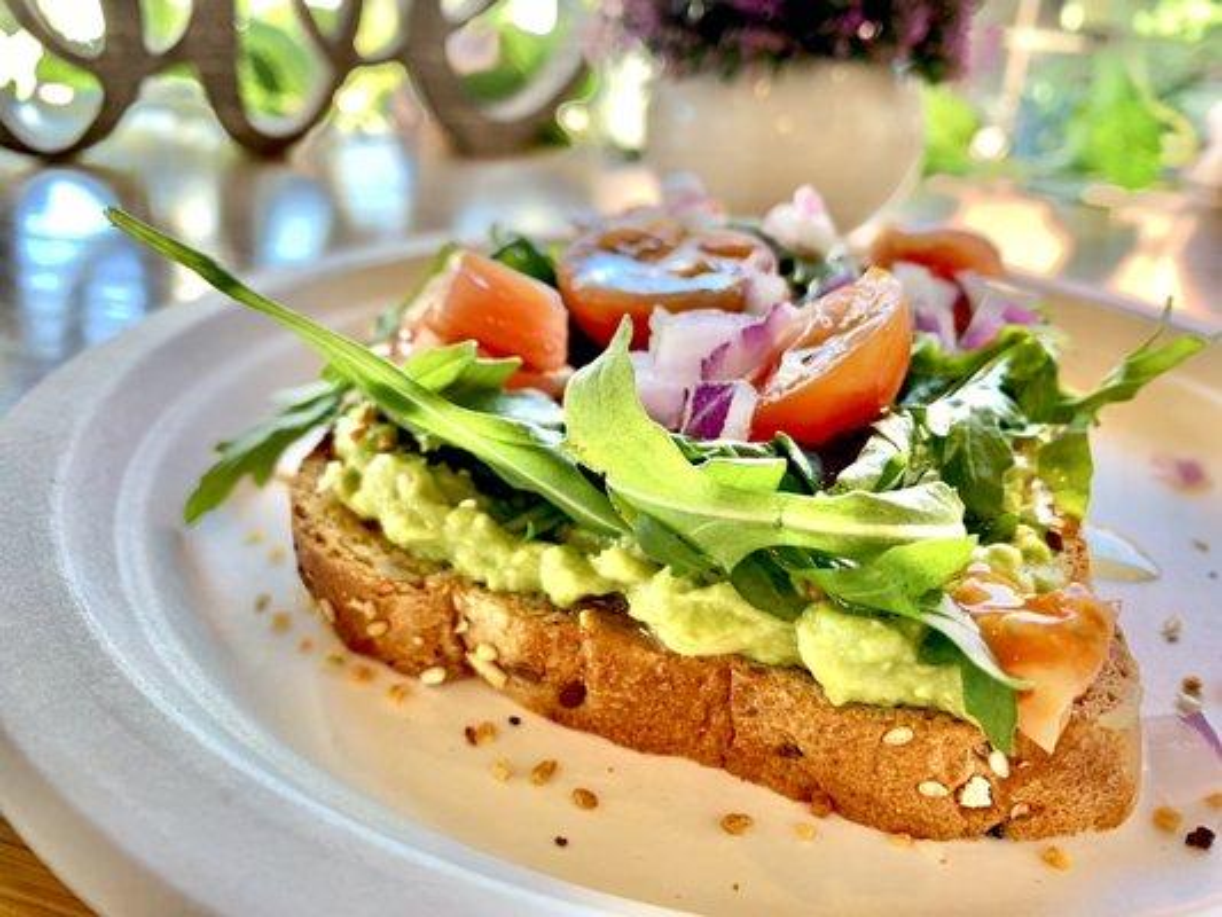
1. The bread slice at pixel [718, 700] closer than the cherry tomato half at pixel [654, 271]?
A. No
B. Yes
B. Yes
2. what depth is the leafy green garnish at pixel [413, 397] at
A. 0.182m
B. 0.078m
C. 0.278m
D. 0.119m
C. 0.278m
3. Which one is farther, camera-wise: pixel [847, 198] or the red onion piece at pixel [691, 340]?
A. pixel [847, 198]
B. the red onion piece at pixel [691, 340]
A. pixel [847, 198]
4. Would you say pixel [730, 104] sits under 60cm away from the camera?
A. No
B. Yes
B. Yes
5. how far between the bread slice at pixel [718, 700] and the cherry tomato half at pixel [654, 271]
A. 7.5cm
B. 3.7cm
A. 7.5cm
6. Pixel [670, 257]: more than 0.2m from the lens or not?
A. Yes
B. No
A. Yes
